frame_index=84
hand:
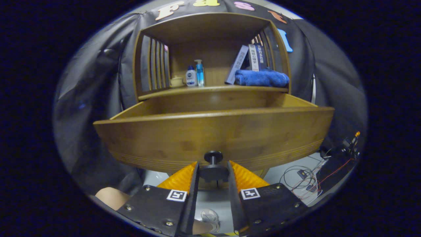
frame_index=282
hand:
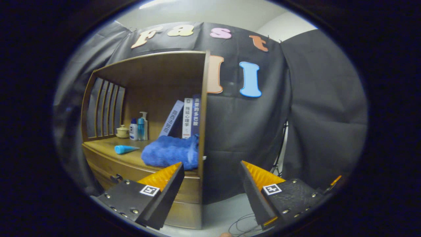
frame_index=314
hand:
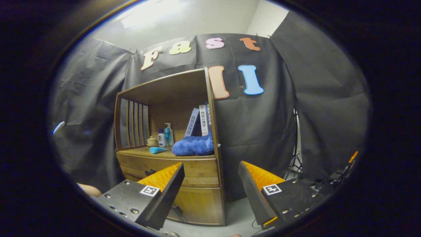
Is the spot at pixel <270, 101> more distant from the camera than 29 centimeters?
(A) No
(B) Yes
(B) Yes
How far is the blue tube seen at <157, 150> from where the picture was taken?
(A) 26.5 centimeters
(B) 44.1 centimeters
(B) 44.1 centimeters
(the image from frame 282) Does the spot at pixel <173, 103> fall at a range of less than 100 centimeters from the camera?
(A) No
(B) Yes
(B) Yes
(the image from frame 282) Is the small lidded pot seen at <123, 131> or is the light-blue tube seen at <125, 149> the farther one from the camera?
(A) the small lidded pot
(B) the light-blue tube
(A) the small lidded pot
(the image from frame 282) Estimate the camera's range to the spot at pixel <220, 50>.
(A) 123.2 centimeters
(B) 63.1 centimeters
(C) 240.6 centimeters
(B) 63.1 centimeters
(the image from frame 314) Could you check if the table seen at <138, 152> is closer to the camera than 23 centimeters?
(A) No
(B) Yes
(A) No
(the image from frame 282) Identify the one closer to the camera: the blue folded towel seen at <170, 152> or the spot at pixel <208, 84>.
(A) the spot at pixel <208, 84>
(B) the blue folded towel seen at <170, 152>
(B) the blue folded towel seen at <170, 152>
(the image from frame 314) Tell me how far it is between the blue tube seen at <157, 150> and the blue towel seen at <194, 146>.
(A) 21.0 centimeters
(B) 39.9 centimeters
(A) 21.0 centimeters
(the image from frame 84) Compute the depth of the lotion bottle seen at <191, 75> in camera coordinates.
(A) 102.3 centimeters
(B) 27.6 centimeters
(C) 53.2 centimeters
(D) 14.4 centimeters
(C) 53.2 centimeters
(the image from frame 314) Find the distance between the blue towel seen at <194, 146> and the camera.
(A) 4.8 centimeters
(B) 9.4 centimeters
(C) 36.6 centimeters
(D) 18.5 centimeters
(C) 36.6 centimeters
